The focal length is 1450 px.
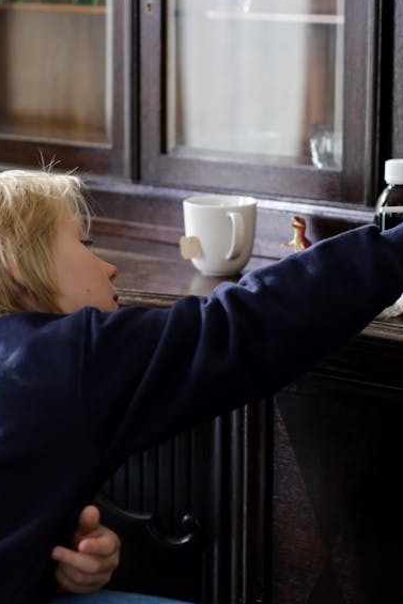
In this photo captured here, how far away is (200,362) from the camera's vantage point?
1429 mm

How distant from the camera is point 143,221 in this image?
2.47 m

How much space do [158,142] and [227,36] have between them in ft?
0.69

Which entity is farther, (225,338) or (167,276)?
(167,276)

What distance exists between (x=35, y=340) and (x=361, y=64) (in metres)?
0.93

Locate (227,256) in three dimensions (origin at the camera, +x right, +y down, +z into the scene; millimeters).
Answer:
(37, -67, 2110)

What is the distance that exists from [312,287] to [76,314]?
238 millimetres

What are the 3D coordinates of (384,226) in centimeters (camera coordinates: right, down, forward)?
(25, -10, 195)

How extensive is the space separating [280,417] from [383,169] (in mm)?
456

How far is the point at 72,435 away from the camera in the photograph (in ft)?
4.58

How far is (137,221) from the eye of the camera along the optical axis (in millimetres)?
2473

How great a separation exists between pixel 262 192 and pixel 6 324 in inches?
37.0

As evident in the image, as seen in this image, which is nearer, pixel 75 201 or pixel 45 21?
pixel 75 201

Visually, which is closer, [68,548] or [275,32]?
[68,548]

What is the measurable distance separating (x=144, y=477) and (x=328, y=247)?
2.27ft

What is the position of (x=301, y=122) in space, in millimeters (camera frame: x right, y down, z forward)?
(161, -287, 2306)

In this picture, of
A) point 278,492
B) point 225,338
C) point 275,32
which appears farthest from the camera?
point 275,32

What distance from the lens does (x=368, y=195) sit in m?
2.18

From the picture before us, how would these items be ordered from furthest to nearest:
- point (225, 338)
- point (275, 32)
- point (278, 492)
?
point (275, 32) → point (278, 492) → point (225, 338)

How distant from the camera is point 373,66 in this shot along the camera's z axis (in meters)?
2.15

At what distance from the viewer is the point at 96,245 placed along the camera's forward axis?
245 centimetres

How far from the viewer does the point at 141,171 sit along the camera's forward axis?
2461mm

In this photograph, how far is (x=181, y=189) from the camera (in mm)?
2410
